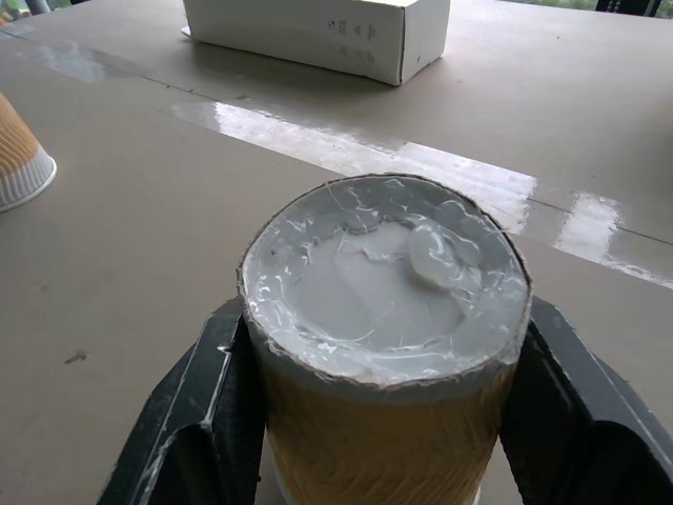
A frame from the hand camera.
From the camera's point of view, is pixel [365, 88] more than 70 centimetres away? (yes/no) no
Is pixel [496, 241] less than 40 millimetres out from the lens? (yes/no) no
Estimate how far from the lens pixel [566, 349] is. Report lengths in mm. about 67 millimetres
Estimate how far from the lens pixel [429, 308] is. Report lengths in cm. about 7.2 centimetres
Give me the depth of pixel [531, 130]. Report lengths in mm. about 286 millimetres
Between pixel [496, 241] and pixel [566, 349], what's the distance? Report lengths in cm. about 2.2 centimetres
